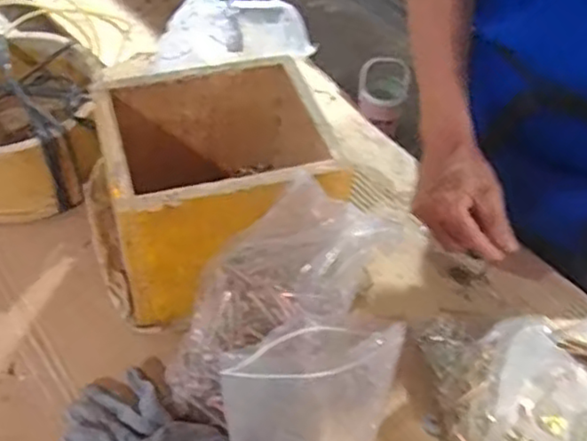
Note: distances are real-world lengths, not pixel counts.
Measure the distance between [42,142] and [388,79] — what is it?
5.123ft

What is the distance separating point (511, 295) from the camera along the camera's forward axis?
744mm

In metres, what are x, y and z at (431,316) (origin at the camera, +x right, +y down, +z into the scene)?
(0.146, 0.102, 0.718)

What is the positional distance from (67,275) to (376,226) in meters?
0.332

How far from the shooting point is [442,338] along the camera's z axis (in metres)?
0.665

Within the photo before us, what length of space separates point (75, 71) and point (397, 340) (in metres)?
0.544

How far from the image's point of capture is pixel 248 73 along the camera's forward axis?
706mm

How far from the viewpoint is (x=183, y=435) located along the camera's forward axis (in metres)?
0.560

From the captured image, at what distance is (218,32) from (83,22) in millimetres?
1806

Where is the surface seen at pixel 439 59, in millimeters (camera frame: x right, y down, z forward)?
(151, -167, 700)

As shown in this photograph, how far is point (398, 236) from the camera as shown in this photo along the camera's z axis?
627 millimetres

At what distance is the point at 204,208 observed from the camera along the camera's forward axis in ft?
1.890

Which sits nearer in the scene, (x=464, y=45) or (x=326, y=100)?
(x=464, y=45)

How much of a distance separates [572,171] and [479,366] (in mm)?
224

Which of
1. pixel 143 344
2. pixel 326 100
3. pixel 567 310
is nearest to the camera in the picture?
pixel 143 344

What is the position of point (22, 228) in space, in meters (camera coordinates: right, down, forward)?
(-0.313, 0.009, 0.759)

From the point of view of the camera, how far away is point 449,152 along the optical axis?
0.686 m

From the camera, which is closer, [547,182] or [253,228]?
[253,228]

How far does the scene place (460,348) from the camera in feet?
2.134

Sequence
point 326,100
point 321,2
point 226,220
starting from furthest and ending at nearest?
point 321,2, point 326,100, point 226,220

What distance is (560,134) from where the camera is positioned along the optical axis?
0.670m

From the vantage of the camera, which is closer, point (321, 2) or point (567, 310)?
point (567, 310)

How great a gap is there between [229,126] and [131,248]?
0.745 feet
